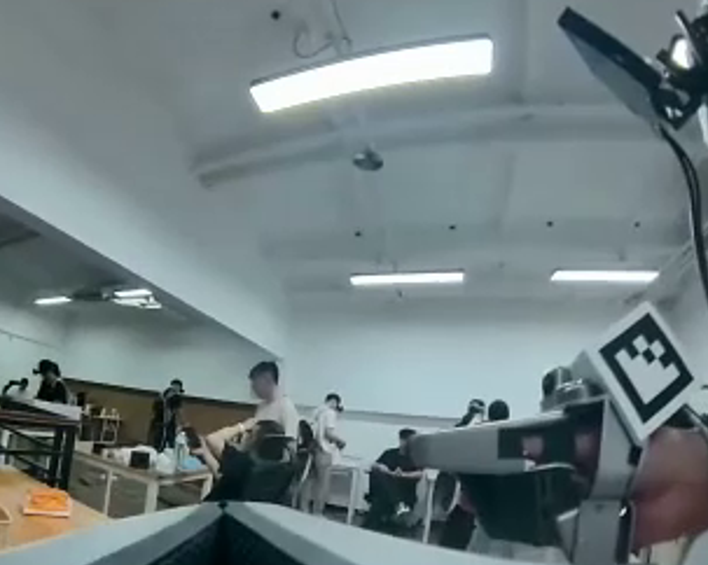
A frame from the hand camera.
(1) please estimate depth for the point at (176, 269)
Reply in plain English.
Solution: From the viewpoint of this photo, the point at (176, 269) is 2.859 meters away.
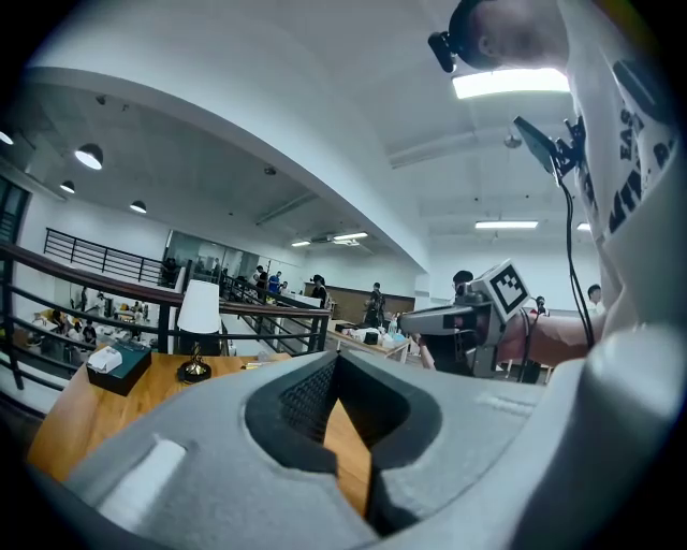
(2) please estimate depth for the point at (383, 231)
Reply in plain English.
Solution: From the viewpoint of this photo, the point at (383, 231) is 2.248 meters away.
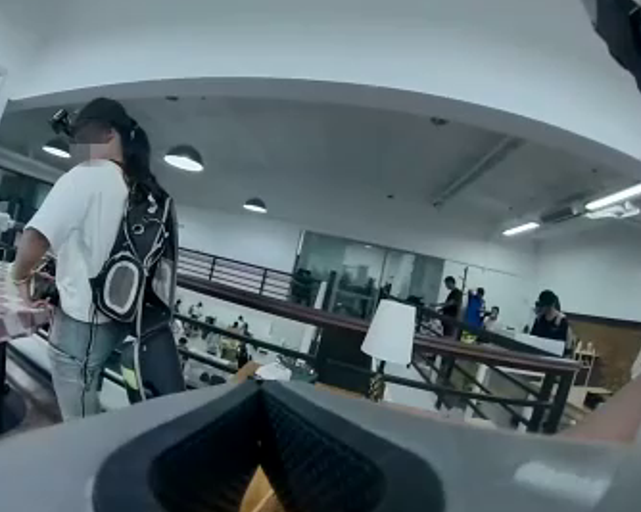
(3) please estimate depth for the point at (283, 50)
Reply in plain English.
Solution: From the viewpoint of this photo, the point at (283, 50) is 1.448 meters away.
